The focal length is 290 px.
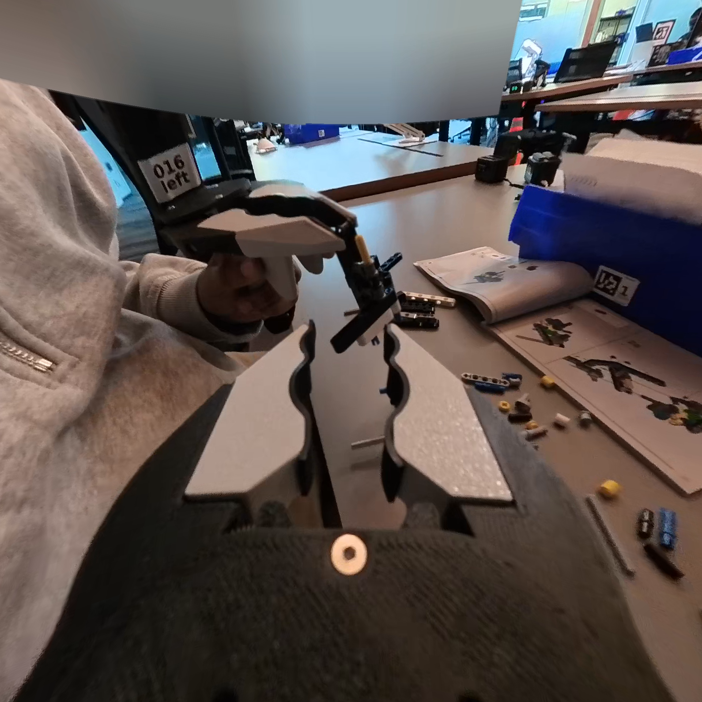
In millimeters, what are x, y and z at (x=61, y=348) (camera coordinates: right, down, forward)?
(-153, -1, 155)

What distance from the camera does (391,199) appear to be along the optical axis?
2.397ft

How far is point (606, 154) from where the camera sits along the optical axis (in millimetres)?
290

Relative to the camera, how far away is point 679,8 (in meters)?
4.021

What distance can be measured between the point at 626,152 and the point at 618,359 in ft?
0.641

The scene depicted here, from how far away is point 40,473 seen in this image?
12.0 cm

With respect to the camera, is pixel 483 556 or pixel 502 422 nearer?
pixel 483 556

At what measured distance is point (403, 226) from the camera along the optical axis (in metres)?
0.584

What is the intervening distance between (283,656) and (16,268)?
20.2cm

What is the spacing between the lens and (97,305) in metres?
0.181

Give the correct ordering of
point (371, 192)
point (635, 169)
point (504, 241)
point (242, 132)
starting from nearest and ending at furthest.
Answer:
point (635, 169), point (504, 241), point (371, 192), point (242, 132)

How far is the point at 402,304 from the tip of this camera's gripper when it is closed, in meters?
0.218

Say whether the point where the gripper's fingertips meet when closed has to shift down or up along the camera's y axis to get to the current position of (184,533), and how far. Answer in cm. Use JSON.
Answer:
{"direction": "down", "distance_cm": 4.9}

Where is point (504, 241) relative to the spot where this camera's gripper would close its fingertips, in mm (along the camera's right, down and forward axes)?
(249, -163, 325)

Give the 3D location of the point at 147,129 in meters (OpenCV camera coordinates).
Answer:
(-0.131, -0.142, 0.190)

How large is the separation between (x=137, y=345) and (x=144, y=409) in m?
0.067

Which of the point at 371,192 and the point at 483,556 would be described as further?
the point at 371,192

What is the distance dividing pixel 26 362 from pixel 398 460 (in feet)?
0.580

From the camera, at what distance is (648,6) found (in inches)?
165.88

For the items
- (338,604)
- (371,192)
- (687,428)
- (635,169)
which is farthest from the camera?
(371,192)

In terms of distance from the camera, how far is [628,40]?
15.128 ft

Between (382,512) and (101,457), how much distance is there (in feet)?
0.530

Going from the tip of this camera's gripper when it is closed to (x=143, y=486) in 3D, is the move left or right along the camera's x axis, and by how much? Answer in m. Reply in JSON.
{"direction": "left", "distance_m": 0.045}

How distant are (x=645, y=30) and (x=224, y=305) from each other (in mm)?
7349

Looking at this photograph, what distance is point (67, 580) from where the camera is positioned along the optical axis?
0.364ft

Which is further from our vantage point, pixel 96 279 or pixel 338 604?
pixel 96 279

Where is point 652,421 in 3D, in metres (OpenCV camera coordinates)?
(0.217, 0.051, 0.212)
